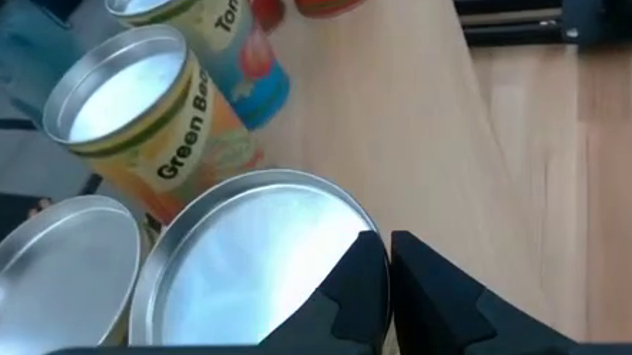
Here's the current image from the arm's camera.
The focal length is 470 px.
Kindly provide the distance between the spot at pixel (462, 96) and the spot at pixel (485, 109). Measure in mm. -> approx. 15 mm
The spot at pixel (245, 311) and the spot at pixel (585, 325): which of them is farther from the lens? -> the spot at pixel (585, 325)
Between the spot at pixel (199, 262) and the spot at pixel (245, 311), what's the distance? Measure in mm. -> approx. 21 mm
